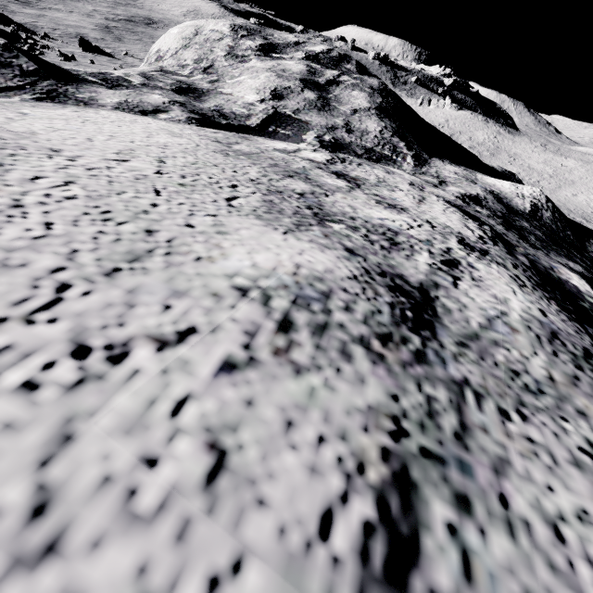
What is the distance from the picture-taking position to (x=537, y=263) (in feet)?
4.60

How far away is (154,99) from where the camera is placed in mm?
2609

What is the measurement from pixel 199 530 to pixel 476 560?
34cm

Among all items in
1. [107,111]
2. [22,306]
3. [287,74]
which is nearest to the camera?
[22,306]

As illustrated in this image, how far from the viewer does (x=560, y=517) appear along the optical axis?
1.49 ft

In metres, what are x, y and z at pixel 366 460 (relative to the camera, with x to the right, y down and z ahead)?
(0.10, 0.23, 0.42)

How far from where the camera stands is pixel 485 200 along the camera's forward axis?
2225 mm

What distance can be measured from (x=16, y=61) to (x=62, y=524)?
3553 millimetres

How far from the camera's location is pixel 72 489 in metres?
0.30

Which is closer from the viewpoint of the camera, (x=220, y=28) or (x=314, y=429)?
(x=314, y=429)

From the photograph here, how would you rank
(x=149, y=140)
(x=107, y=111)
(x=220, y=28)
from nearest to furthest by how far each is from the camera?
(x=149, y=140) < (x=107, y=111) < (x=220, y=28)

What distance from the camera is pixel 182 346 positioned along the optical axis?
0.47 m

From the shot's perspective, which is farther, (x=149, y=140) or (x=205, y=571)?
(x=149, y=140)

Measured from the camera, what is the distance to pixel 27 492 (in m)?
0.29

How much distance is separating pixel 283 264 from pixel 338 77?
4.70m

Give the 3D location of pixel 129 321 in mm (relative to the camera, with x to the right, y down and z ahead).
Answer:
(-276, 42, 490)

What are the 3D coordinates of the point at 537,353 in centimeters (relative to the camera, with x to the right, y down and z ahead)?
(65, 15, 80)

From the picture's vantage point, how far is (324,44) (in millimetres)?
5148

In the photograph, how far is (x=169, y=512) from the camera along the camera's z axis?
311mm

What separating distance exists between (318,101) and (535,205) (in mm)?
2575

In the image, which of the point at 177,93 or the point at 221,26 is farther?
the point at 221,26

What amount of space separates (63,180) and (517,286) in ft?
4.97

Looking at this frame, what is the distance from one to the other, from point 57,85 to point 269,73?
236cm
